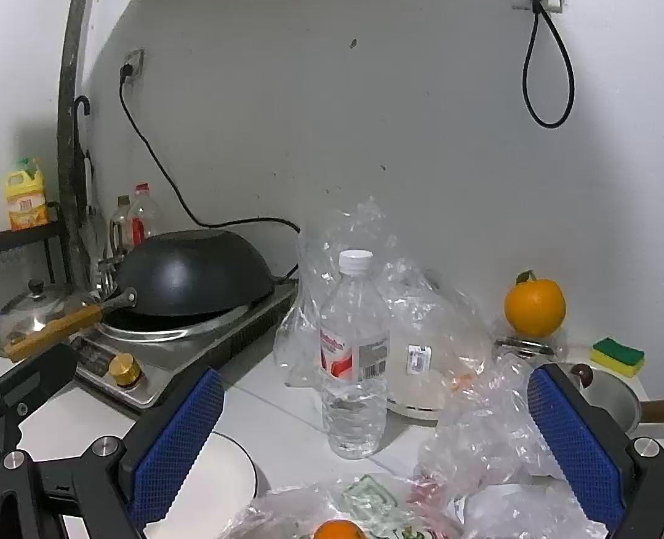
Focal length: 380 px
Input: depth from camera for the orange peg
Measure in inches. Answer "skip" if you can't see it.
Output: skip
